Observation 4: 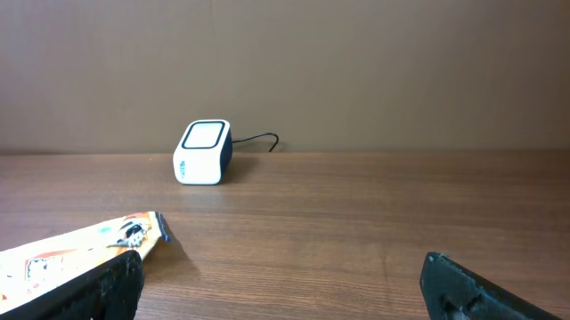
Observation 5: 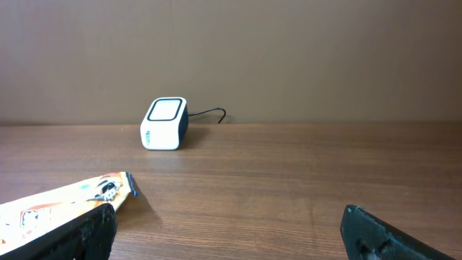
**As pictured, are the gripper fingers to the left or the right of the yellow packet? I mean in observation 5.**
right

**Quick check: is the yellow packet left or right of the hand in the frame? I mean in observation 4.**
left

